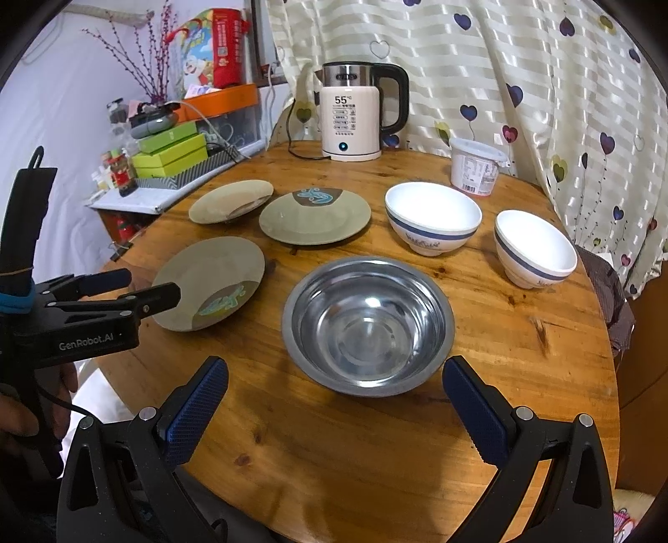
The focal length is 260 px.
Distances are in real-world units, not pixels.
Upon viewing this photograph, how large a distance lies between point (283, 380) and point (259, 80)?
911mm

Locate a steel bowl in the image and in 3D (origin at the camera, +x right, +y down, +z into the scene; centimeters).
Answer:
[368, 322], at (3.1, 3.5, 22.7)

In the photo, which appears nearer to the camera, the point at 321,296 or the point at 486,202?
the point at 321,296

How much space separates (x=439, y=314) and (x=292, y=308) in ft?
0.376

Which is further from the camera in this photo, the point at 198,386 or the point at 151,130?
the point at 151,130

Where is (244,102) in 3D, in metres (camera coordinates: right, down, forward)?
(-0.279, -0.567, 0.620)

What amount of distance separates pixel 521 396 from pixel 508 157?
0.651 metres

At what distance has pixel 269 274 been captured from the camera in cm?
28.1

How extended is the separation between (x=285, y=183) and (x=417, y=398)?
0.425 metres

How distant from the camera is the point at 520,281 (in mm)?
231

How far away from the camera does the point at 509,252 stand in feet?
0.702

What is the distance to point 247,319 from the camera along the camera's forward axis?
23.8 centimetres

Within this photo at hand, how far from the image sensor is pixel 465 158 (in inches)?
14.60

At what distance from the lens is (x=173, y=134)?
492 mm

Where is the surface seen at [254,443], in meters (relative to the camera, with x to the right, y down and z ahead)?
(-0.058, 0.117, 0.155)

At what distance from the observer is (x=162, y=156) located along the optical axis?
1.561ft

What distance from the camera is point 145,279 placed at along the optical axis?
0.291m

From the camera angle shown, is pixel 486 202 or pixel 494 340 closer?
pixel 494 340
